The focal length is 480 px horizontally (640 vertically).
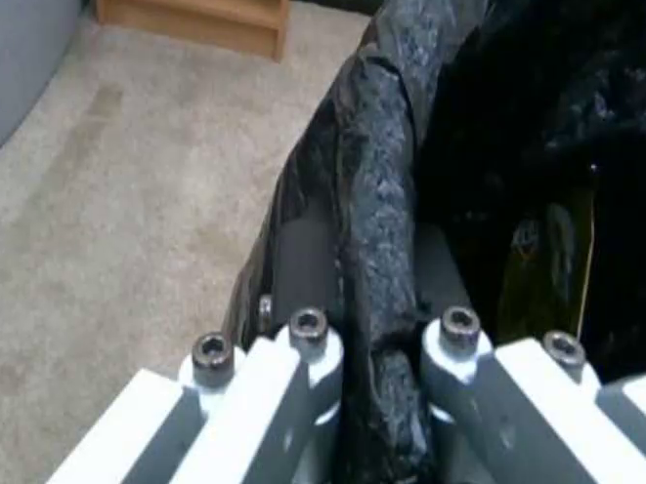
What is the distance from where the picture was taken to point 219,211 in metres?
0.70

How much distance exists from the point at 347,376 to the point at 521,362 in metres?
0.03

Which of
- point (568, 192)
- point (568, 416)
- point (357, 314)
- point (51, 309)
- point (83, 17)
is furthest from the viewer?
point (83, 17)

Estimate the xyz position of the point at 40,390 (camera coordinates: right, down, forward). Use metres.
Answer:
(-0.289, 0.114, 0.484)

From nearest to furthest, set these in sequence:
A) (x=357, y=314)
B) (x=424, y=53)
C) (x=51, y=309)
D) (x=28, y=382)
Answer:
(x=357, y=314)
(x=424, y=53)
(x=28, y=382)
(x=51, y=309)

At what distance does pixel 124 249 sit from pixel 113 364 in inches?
5.60

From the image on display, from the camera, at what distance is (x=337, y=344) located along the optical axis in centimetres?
9.2

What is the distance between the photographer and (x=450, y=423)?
89 mm

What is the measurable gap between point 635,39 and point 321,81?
34.84 inches

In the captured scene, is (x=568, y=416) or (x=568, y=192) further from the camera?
(x=568, y=192)

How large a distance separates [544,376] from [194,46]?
1.03 meters

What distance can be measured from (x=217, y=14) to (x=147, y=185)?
41.7cm

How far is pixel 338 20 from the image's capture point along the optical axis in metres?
1.26

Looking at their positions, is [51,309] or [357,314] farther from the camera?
[51,309]

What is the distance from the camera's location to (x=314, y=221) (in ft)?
0.37

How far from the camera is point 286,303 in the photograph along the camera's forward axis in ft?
0.32

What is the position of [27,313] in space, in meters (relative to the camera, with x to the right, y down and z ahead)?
(-0.335, 0.061, 0.533)

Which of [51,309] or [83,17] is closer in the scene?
[51,309]

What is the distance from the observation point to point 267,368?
0.08m

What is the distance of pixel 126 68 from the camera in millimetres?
898

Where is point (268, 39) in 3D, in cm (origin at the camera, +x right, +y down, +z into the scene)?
(-11.8, -33.2, 102.5)

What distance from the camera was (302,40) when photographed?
1134 millimetres

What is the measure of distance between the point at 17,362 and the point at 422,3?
0.53 meters
